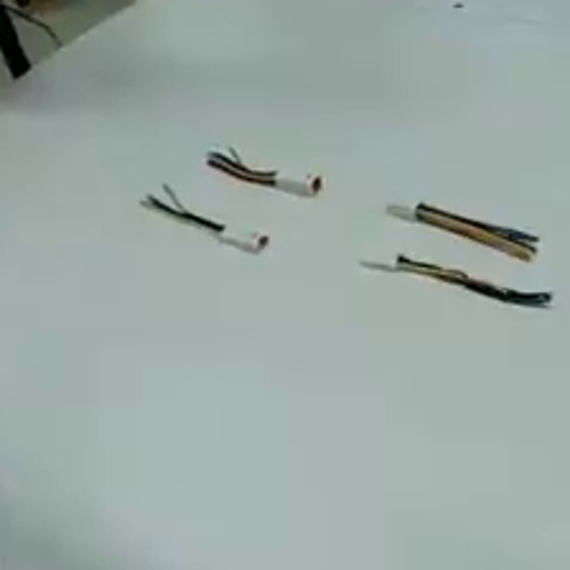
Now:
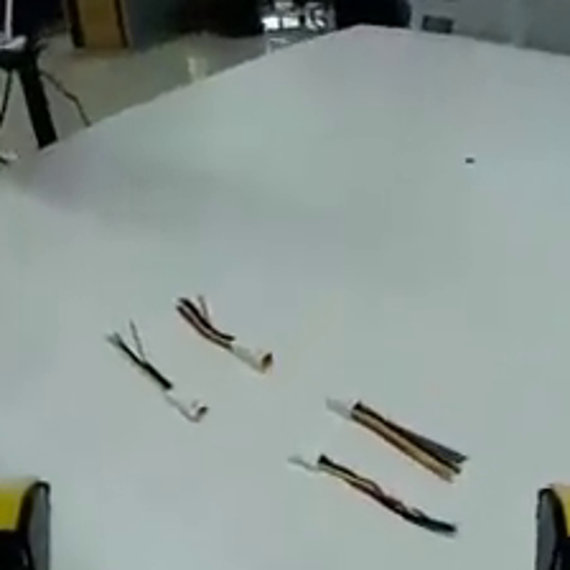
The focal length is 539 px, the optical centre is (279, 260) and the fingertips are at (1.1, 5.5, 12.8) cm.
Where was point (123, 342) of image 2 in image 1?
[159, 202]
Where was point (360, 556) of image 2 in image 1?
[463, 339]
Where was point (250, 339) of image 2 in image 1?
[295, 171]
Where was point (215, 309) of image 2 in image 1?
[246, 155]
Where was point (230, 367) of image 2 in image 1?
[279, 199]
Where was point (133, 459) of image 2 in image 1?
[201, 298]
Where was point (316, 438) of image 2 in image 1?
[387, 242]
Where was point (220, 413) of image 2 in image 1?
[279, 240]
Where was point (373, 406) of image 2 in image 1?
[435, 205]
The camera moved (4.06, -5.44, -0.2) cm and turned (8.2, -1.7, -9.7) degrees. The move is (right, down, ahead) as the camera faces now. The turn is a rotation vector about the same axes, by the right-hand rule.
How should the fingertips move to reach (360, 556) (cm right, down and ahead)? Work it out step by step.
In image 1: (463, 339)
Lens distortion: significant, but it mostly cancels in the depth
Without the rotation = (463, 339) rotated by (-8.2, 1.7, 9.7) degrees = (465, 454)
Shift in x = 465 - 360 = 105 px
Pixels from centre = 465 - 279 = 186 px
Depth = (focal length * move right - pixels from centre * move ahead) / shift = (539 * 4.06 - 186 * (-0.2)) / 105 = (2188.34 - (-37.2)) / 105 = 2225.54 / 105 = 21.2 cm
Right of the camera ≈ 3.6 cm
Down from the camera ≈ 13.2 cm
Offset = (right, down, depth) - fingertips = (3.6, 13.2, 21.2) - (1.1, 5.5, 12.8) = (2.5, 7.7, 8.4) cm
Would closing now pinch that exact spot? no
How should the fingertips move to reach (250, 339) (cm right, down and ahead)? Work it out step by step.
In image 1: (295, 171)
Lens distortion: small
Without the rotation = (295, 171) rotated by (-8.2, 1.7, 9.7) degrees = (319, 254)
Shift in y = 254 - 339 = -85 px
Pixels from centre = 254 - 260 = -6 px
Depth = (focal length * move down - pixels from centre * move ahead) / shift = (539 * (-5.44) - (-6) * (-0.2)) / (-85) = (-2932.16 - 1.2) / (-85) = -2933.36 / (-85) = 34.5 cm
Right of the camera = (x - centre x) * depth / focal length = (250 - 279) * 34.5 / 539 = -1.9 cm
Down from the camera = (y - centre y) * depth / focal length = (339 - 260) * 34.5 / 539 = 5.1 cm
Offset = (right, down, depth) - fingertips = (-1.9, 5.1, 34.5) - (1.1, 5.5, 12.8) = (-3.0, -0.4, 21.7) cm
Would closing now pinch that exact spot? no
